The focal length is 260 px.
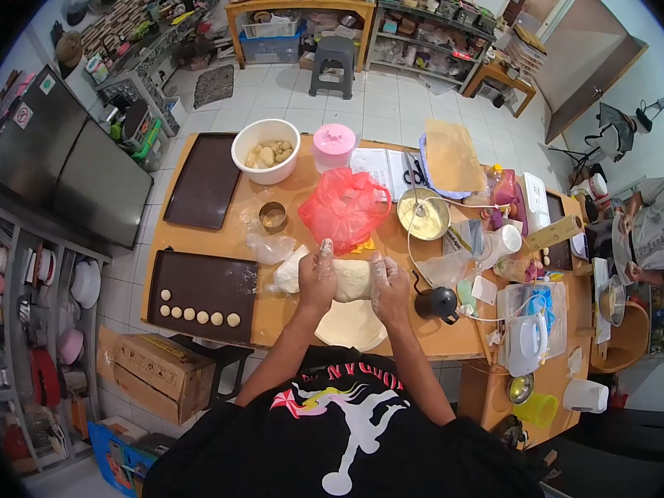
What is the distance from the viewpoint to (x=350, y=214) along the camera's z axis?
0.683 m

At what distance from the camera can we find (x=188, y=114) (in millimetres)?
1725

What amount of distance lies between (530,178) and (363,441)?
1.063 meters

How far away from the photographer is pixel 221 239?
0.742 meters

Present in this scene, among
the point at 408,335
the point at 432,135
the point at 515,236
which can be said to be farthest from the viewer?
the point at 432,135

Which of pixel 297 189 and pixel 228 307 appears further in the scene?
pixel 297 189

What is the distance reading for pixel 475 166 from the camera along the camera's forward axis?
2.501 ft

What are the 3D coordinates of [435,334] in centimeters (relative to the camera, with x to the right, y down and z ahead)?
(30.5, 25.4, 68.4)

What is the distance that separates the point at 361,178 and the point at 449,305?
0.450 meters

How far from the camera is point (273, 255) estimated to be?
71.8 centimetres

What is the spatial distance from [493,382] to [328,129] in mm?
968

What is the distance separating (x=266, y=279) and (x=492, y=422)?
92.2 centimetres

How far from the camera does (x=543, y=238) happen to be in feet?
2.073

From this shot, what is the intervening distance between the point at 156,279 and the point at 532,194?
1.380m

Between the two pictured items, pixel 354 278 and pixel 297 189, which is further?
pixel 297 189

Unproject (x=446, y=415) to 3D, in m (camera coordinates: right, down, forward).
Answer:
(0.181, 0.266, 0.316)

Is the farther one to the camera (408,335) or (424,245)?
(424,245)

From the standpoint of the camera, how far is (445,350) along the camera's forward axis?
676 millimetres

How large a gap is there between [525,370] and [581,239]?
79.7 cm

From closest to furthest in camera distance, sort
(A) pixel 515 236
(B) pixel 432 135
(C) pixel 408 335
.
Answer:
(C) pixel 408 335, (A) pixel 515 236, (B) pixel 432 135

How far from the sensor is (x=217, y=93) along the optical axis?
5.846 ft

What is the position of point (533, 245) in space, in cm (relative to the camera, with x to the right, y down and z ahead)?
(69.8, -2.1, 68.5)

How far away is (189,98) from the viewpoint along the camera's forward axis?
1.752m
